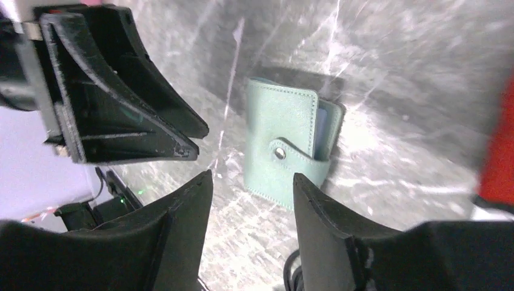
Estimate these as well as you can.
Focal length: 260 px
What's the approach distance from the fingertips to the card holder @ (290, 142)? The card holder @ (290, 142) is 49 millimetres ahead.
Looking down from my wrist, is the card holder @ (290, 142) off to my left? Nope.
